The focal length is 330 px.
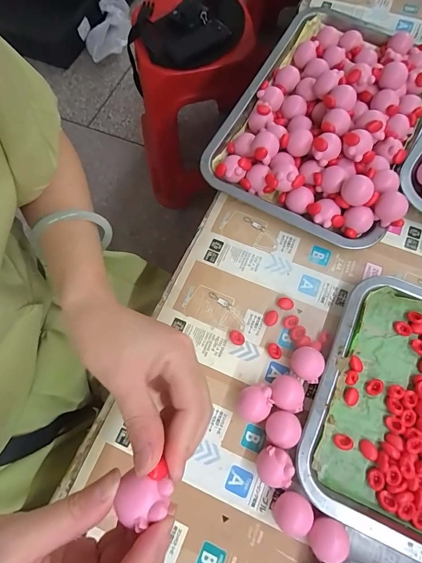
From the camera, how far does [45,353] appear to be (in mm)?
341

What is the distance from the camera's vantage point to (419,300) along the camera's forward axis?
1.046ft

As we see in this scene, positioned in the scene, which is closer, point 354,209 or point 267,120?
point 354,209

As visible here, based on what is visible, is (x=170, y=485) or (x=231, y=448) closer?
(x=170, y=485)

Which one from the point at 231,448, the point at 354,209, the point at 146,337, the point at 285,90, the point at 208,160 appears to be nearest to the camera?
the point at 146,337

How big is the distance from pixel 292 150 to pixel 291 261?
121mm

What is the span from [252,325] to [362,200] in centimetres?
16.4

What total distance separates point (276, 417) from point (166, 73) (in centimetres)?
85.1

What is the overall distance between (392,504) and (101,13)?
6.992 feet

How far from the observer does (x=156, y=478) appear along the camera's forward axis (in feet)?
0.567

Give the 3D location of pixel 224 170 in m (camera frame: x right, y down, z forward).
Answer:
(0.014, -0.121, 0.360)

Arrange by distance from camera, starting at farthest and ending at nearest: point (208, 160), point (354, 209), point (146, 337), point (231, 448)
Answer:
point (208, 160), point (354, 209), point (231, 448), point (146, 337)

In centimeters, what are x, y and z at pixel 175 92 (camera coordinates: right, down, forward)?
(-9.1, -48.9, 86.1)

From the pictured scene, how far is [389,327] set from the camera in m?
0.326

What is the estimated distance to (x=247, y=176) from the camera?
14.38 inches

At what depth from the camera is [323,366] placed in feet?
0.958

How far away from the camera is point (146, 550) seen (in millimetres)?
156

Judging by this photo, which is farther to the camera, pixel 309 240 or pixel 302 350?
pixel 309 240

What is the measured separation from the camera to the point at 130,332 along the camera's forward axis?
199mm

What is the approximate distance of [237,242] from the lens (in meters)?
0.363

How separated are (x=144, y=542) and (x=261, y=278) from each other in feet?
0.796

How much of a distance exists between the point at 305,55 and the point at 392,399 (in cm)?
41.8

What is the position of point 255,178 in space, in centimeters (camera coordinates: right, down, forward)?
(4.8, -11.2, 36.1)
